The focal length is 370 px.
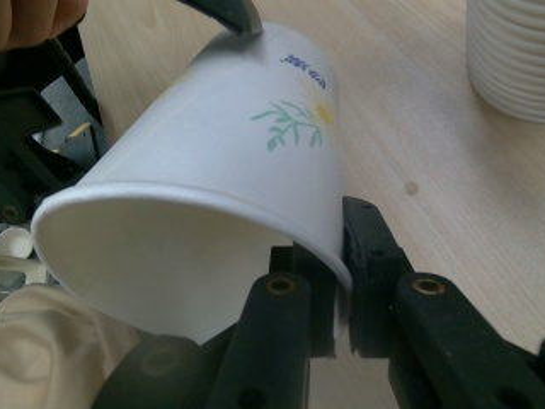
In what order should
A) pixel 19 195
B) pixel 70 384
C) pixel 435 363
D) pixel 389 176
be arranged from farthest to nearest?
pixel 70 384 → pixel 389 176 → pixel 19 195 → pixel 435 363

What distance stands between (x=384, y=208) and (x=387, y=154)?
0.089ft

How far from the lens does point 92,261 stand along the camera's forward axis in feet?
0.31

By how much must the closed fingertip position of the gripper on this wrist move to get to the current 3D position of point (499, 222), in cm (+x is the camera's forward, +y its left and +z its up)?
(3.0, -7.4, -0.1)

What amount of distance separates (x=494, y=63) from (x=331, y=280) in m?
0.11

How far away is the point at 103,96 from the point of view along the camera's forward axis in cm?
30.6

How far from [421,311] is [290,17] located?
22.0 cm

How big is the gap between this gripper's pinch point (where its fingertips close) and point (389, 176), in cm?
7.2

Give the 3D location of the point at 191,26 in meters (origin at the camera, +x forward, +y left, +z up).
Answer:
(0.279, 0.060, 0.133)

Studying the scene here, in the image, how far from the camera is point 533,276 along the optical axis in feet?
0.43

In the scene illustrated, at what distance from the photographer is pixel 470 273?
14.0 centimetres

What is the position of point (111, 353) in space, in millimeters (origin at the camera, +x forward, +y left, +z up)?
(255, 107, -100)

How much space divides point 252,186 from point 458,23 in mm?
167

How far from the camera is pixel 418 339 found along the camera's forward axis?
59mm

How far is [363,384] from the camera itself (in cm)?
14.7

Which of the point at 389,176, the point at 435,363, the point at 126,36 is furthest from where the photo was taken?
the point at 126,36

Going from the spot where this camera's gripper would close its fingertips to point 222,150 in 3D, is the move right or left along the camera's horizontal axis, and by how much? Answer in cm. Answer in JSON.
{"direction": "left", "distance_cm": 2.7}

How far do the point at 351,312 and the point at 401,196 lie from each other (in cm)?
9.7

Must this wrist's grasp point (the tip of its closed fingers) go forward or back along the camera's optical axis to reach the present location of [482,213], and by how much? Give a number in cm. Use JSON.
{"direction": "forward", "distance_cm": 3.3}

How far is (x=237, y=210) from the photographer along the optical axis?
0.221ft

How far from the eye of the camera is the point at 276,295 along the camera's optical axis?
0.07 meters

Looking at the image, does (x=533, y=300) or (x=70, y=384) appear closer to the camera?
(x=533, y=300)

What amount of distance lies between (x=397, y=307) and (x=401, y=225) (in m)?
0.10

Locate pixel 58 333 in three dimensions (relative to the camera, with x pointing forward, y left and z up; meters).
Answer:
(0.261, 0.145, -0.088)

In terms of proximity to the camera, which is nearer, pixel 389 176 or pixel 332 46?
pixel 389 176

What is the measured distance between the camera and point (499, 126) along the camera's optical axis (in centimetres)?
15.2

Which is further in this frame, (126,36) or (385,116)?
(126,36)
